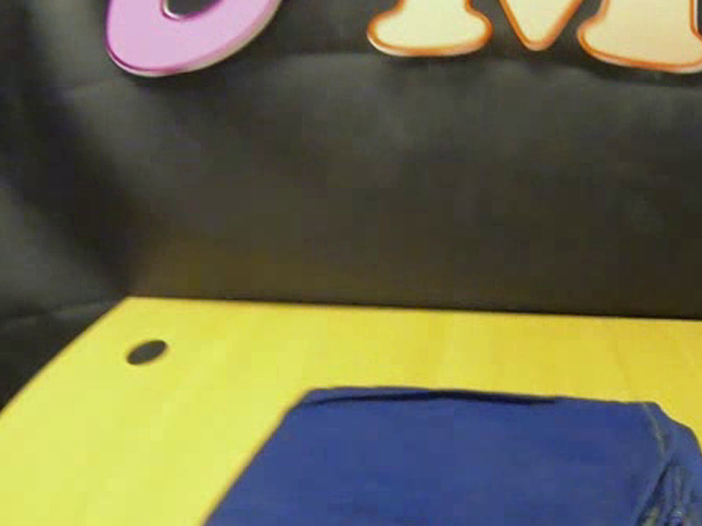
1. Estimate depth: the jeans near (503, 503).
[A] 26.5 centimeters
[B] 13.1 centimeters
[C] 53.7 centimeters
[A]
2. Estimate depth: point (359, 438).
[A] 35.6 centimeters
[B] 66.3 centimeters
[A]
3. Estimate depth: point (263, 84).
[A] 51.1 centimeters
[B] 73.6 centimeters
[A]
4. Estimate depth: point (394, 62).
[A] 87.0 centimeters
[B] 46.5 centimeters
[B]
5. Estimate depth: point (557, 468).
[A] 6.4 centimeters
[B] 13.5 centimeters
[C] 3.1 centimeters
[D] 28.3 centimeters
[D]
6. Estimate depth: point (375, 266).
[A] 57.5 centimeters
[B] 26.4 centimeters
[A]
